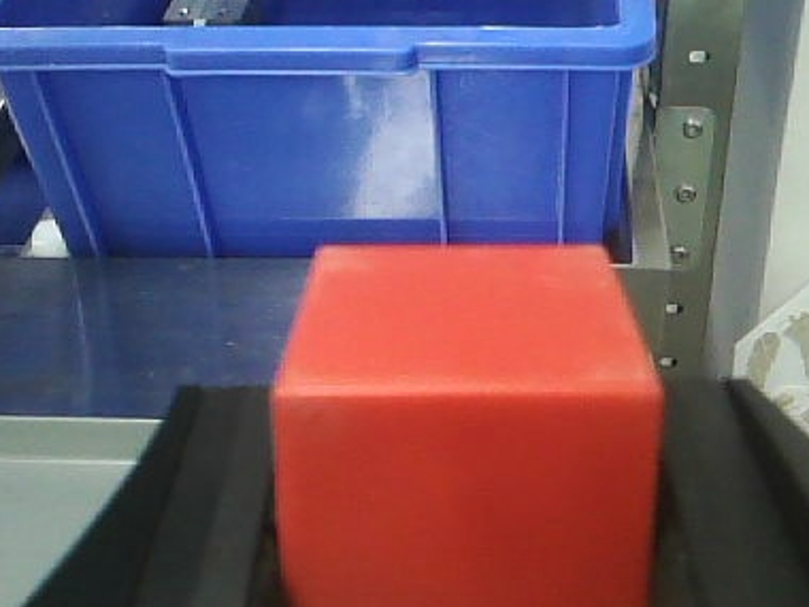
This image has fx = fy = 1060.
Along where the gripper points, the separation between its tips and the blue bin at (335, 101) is 39.0 cm.
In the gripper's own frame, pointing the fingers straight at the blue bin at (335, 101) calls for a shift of 5.6 cm left and 8.2 cm down.
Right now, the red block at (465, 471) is 3.3 cm from the gripper tips.
